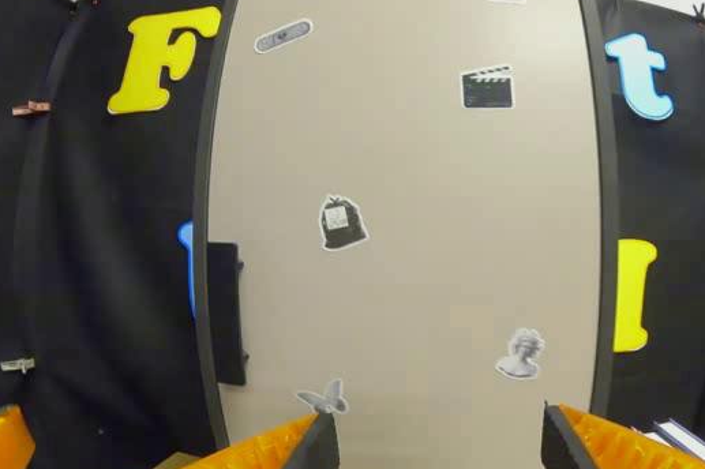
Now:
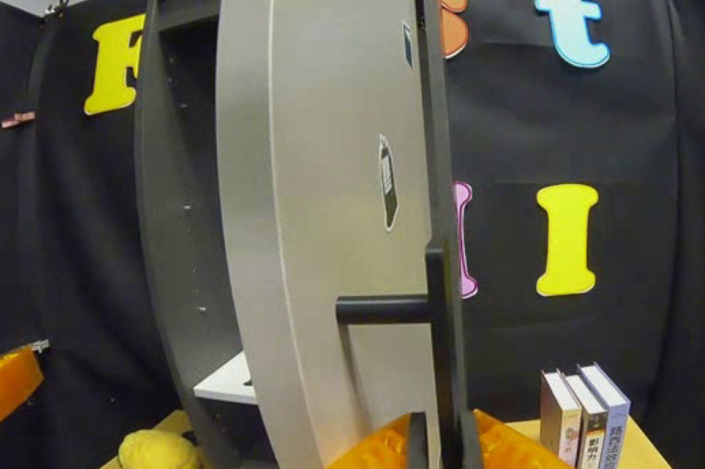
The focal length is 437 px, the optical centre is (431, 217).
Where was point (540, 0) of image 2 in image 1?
[610, 46]
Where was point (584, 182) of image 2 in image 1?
[644, 237]
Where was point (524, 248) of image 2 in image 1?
hidden
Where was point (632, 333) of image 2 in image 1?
[674, 391]
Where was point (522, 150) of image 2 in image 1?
hidden
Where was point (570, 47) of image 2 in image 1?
[638, 97]
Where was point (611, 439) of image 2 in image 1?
out of view
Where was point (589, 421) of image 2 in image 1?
out of view
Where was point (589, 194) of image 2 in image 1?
[649, 250]
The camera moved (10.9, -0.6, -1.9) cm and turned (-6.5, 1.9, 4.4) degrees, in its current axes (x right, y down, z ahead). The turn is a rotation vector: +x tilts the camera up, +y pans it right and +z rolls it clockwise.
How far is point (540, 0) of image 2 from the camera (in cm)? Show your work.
In image 1: (610, 46)
Lens distortion: too large to triangulate
Estimated depth ~ 95.1 cm
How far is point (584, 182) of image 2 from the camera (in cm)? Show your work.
In image 1: (644, 237)
Lens distortion: too large to triangulate
Estimated depth ~ 99.6 cm
